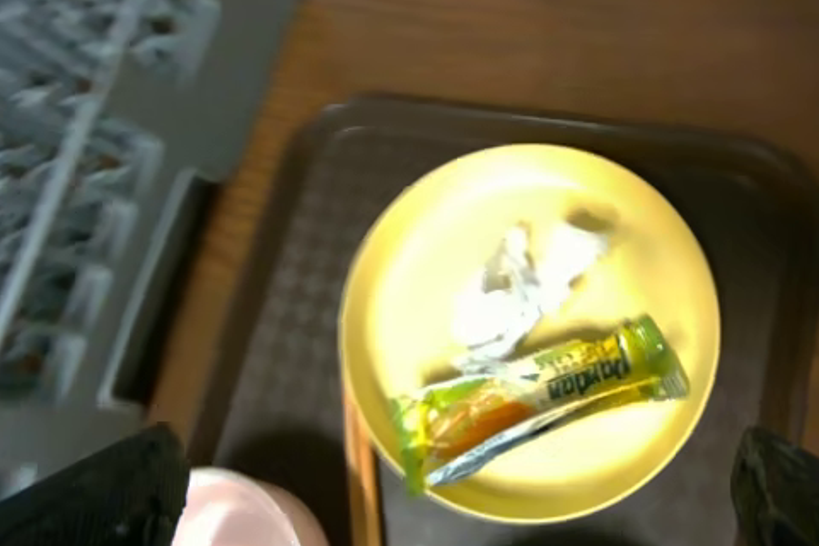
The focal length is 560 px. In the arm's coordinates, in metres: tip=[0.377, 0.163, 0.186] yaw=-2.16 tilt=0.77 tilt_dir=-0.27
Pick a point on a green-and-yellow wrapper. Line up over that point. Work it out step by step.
Green-and-yellow wrapper: at (543, 393)
Going straight down, the gripper lands at: (566, 451)
Error right in the image ≈ -0.007 m
Error up in the image ≈ 0.027 m
Image right, in the arm's axes = (cos(yaw), sin(yaw)) = (cos(-2.16), sin(-2.16)) = (-0.556, -0.831)
Image up, in the arm's axes = (-sin(yaw), cos(yaw)) = (0.831, -0.556)
Move = error right × image right + error up × image up = -0.007 × (-0.556, -0.831) + 0.027 × (0.831, -0.556) = (0.026, -0.009) m
Target = tip + move = (0.377, 0.163) + (0.026, -0.009) = (0.403, 0.154) m
Distance to move = √(0.026² + (-0.009)²) = 0.028 m
Lined up to begin with (within 0.02 m)? 0.028 ≥ 0.02, so no
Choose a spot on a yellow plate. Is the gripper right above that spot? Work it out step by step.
Yellow plate: at (422, 260)
Going straight down, the gripper lands at: (566, 451)
Error right in the image ≈ -0.069 m
Error up in the image ≈ 0.098 m
Image right, in the arm's axes = (cos(yaw), sin(yaw)) = (cos(-2.16), sin(-2.16)) = (-0.556, -0.831)
Image up, in the arm's axes = (-sin(yaw), cos(yaw)) = (0.831, -0.556)
Move = error right × image right + error up × image up = -0.069 × (-0.556, -0.831) + 0.098 × (0.831, -0.556) = (0.120, 0.003) m
Target = tip + move = (0.377, 0.163) + (0.120, 0.003) = (0.497, 0.166) m
Distance to move = √(0.120² + 0.003²) = 0.120 m
Lined up (within 0.02 m)? 0.120 ≥ 0.02, so no
